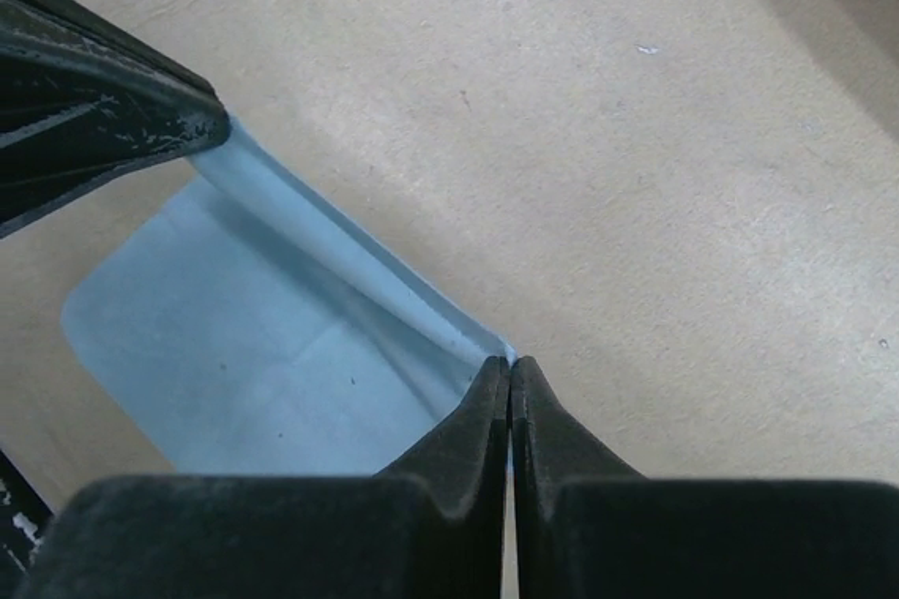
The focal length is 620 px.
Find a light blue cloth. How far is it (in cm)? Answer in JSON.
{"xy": [254, 328], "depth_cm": 19.4}
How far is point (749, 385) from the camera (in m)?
0.188
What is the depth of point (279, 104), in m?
0.200
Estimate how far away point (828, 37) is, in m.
0.196
